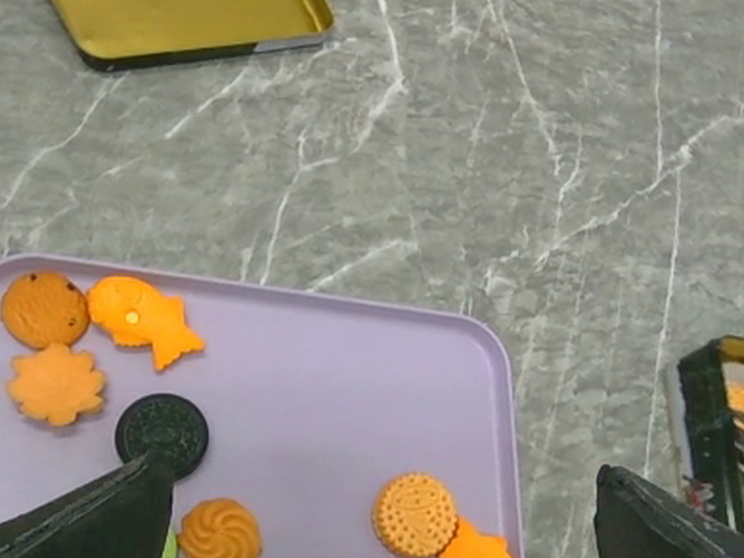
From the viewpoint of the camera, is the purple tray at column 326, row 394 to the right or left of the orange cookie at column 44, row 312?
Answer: right
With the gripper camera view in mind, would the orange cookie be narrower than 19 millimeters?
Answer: no
